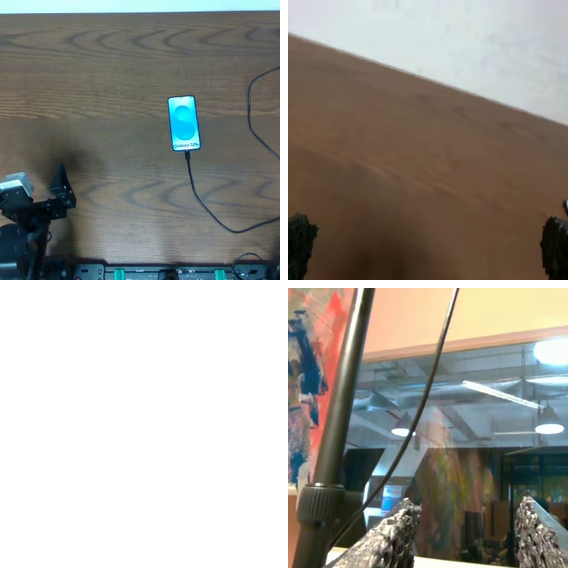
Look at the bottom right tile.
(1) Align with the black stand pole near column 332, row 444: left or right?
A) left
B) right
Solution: A)
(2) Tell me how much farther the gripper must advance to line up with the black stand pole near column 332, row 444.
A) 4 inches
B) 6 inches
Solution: A)
